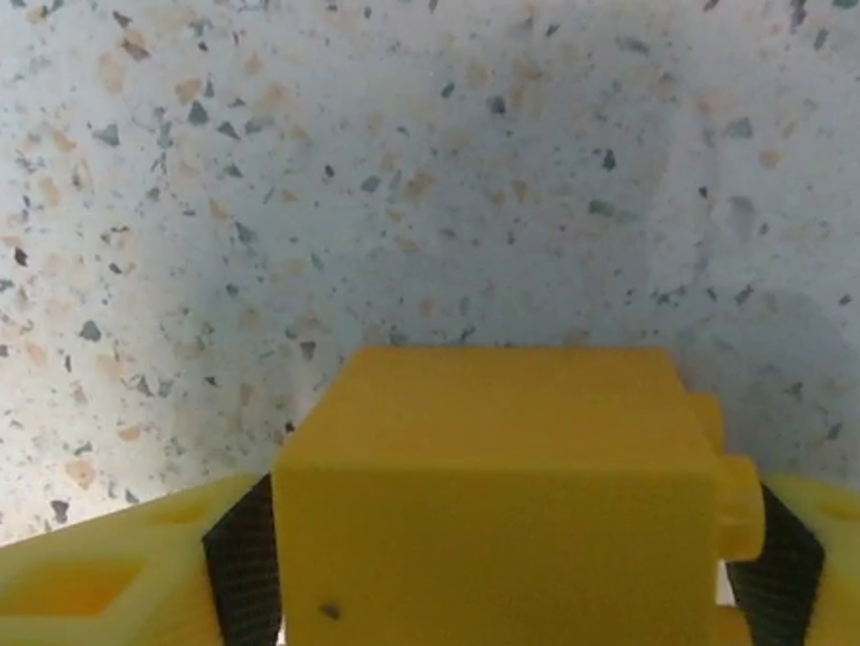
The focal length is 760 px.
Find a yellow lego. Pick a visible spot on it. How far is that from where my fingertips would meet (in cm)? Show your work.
Where the fingertips would meet: at (508, 511), depth ≈ 9.3 cm
Yellow lego: at (501, 517), depth ≈ 6.4 cm
Forward = object depth - fingertip depth = 6.4 - 9.3 = -2.9 cm
Right of the fingertips ≈ -0.1 cm
Down from the fingertips ≈ -1.0 cm
Distance = sqrt(forward^2 + right^2 + down^2) = sqrt((-2.9)^2 + (-0.1)^2 + (-1.0)^2) = 3.1 cm
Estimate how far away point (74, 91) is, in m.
0.09
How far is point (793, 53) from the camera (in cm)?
8.6
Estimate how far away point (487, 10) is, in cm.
8.7
